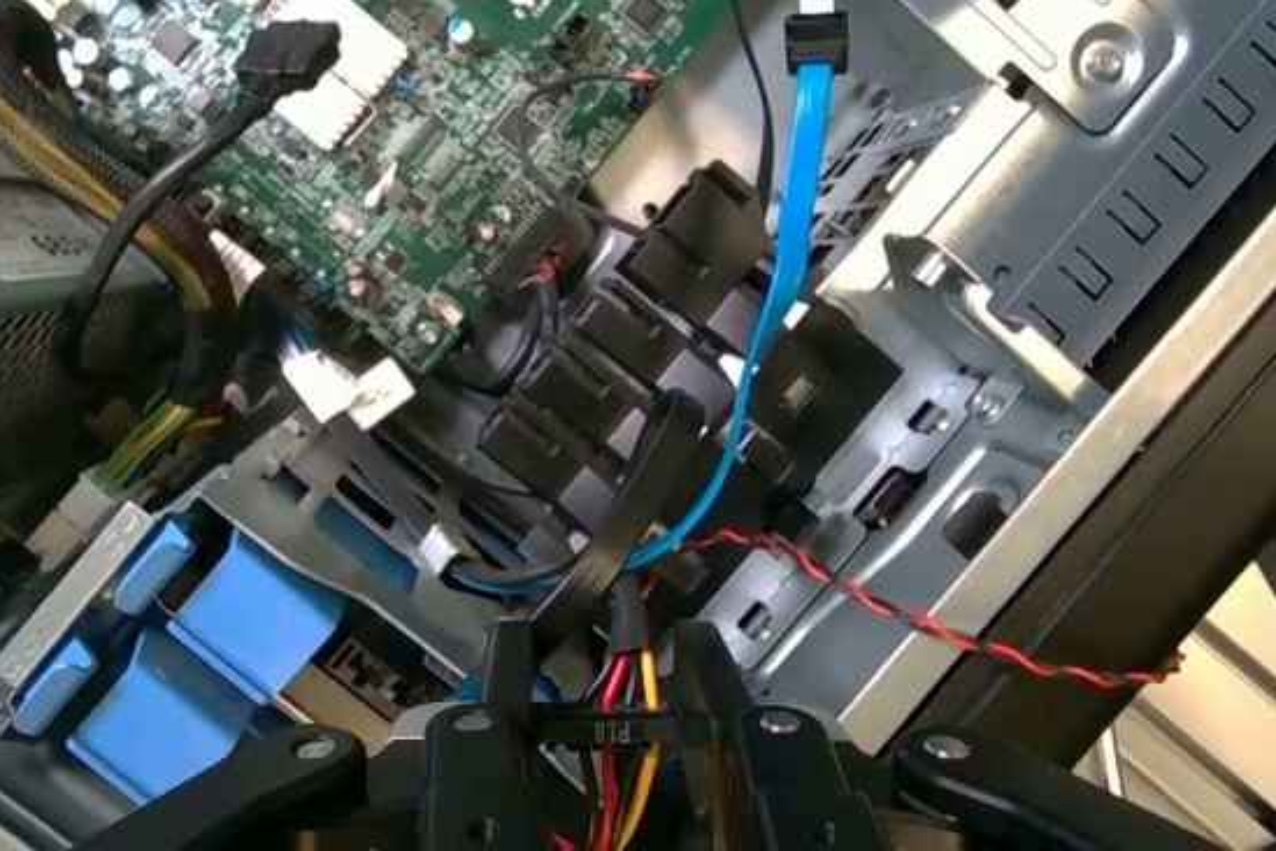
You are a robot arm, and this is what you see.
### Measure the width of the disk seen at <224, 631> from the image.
~1.0 inches

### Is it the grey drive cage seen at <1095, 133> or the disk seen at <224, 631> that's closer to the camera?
The disk

